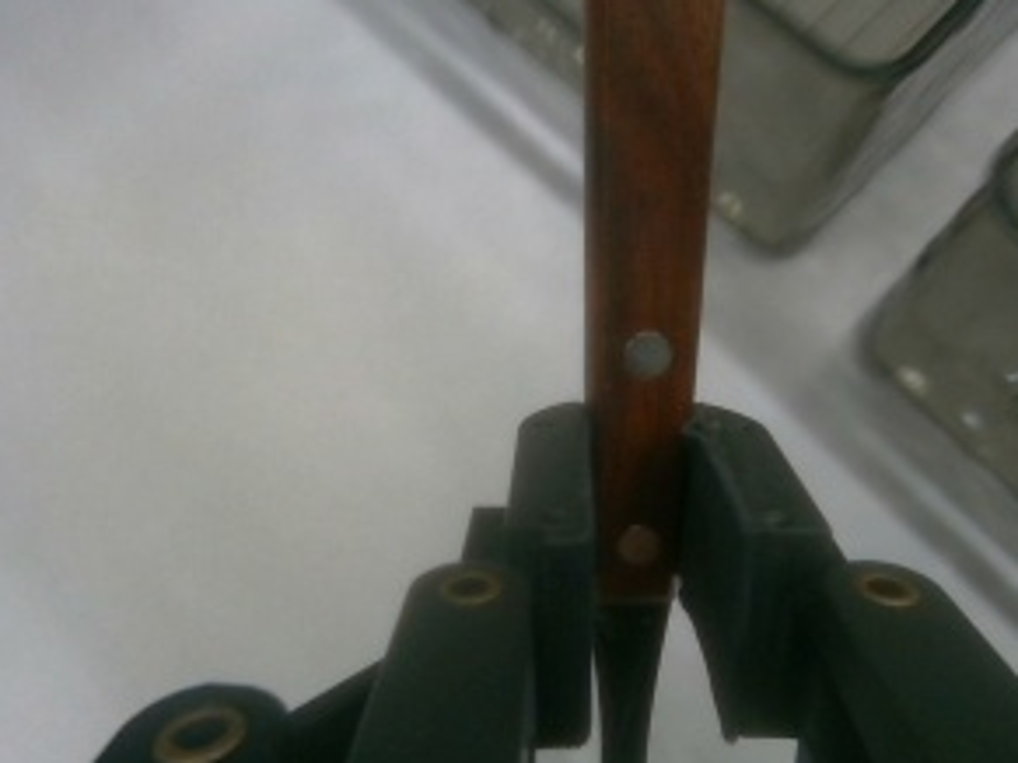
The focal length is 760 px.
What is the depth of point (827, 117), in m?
0.136
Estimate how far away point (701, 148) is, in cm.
7.5
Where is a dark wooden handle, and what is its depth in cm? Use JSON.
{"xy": [648, 29], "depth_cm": 7.1}
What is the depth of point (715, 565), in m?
0.079
